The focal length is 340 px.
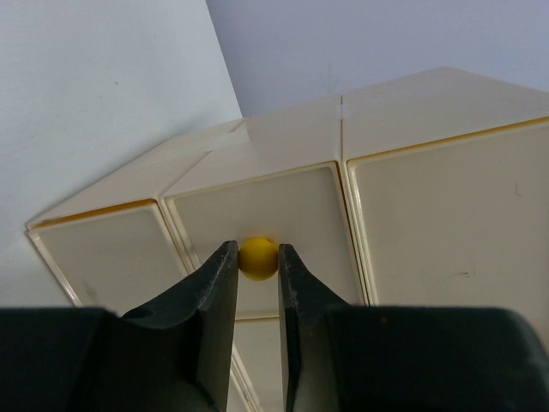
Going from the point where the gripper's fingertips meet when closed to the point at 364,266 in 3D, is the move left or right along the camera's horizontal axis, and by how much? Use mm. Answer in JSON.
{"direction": "right", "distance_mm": 46}

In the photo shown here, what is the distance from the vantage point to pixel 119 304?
186 mm

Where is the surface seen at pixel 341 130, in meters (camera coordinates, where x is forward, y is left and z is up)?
(0.167, -0.035, 0.040)

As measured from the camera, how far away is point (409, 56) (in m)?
0.510

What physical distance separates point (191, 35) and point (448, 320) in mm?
444

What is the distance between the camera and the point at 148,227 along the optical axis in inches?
6.18

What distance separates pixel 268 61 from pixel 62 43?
1.265 ft

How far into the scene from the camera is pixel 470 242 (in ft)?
0.445

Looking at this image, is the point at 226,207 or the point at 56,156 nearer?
the point at 226,207

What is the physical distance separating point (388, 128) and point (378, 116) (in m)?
0.029

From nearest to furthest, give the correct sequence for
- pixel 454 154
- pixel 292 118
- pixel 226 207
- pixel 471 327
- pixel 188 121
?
pixel 471 327, pixel 454 154, pixel 226 207, pixel 292 118, pixel 188 121

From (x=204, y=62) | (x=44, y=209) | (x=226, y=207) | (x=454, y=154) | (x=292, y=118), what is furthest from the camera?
(x=204, y=62)

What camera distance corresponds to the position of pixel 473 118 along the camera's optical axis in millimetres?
130

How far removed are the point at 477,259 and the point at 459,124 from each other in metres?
0.056

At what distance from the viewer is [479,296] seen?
5.76 inches

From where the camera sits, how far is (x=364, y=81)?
53.8cm

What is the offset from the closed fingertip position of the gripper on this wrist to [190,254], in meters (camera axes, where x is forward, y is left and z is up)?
(0.013, 0.034, -0.004)

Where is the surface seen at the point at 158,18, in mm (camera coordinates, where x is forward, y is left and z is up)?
(330, 112, 192)

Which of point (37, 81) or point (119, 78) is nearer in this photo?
point (37, 81)

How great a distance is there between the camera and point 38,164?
17.9cm

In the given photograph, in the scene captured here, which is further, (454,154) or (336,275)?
(336,275)

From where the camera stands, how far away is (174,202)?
0.493 ft

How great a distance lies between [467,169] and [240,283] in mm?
110

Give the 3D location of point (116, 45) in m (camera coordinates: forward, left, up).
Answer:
(0.260, 0.122, 0.130)

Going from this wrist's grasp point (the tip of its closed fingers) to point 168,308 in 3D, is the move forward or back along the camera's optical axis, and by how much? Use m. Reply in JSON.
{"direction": "back", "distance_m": 0.074}

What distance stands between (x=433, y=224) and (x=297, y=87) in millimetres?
474

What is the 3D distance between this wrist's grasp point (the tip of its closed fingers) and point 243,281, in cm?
2.4
